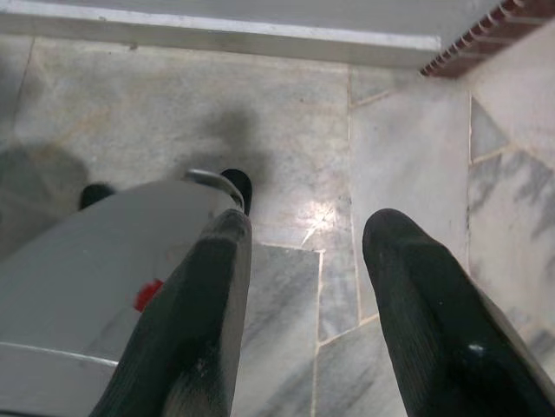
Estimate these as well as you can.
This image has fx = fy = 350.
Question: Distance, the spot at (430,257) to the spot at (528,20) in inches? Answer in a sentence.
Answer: A straight line from the spot at (430,257) to the spot at (528,20) would be 18.6 inches long.

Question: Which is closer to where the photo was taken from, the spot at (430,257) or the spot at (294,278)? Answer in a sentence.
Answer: Of the spot at (430,257) and the spot at (294,278), the one in front from the camera's view is the spot at (430,257).

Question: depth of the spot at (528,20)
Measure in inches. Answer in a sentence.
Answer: Measured from the camera, the spot at (528,20) is 15.7 inches away.

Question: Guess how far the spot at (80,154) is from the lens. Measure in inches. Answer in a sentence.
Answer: From the lens, the spot at (80,154) is about 24.9 inches away.

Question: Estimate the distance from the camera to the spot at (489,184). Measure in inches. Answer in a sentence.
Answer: Measured from the camera, the spot at (489,184) is 24.9 inches away.

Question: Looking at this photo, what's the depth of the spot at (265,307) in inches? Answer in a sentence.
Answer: The estimated depth of the spot at (265,307) from the camera is 25.2 inches.

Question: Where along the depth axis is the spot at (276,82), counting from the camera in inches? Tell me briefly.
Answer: The spot at (276,82) sits 24.3 inches from the camera.

